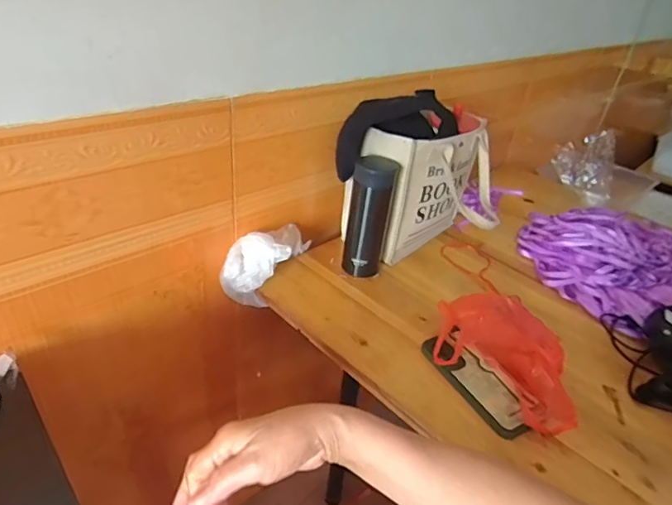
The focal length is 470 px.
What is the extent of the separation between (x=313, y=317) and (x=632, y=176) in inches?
56.99

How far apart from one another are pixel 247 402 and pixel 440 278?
0.48m

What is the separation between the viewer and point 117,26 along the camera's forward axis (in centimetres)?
49.4

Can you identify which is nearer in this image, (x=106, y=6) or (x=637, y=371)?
(x=106, y=6)

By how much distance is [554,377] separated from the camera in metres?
0.55

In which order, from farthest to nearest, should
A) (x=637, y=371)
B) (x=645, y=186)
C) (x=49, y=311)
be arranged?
(x=645, y=186), (x=637, y=371), (x=49, y=311)

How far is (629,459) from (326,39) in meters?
0.66

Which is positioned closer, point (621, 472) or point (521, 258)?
point (621, 472)

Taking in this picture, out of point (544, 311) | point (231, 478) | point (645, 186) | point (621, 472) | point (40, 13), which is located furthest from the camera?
point (645, 186)

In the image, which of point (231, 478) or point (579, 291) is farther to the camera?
point (579, 291)

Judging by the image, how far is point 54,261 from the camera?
555mm

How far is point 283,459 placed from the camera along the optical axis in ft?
1.18

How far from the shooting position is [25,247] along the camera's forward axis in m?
0.52

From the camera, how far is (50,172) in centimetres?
50.8

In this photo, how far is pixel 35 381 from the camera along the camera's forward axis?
61.2 cm

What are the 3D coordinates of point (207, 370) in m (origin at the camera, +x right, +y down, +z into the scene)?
(-0.231, 0.212, 0.839)

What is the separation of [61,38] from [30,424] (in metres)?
0.40

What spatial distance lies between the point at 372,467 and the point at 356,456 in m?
0.01

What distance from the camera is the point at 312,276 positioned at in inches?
30.02

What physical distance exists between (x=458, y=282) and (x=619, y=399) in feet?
0.92

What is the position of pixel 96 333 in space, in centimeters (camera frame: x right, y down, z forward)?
(-33.0, 11.1, 64.2)

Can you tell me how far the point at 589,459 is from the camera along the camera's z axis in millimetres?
526

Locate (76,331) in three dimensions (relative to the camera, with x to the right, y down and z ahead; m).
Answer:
(-0.345, 0.105, 0.619)
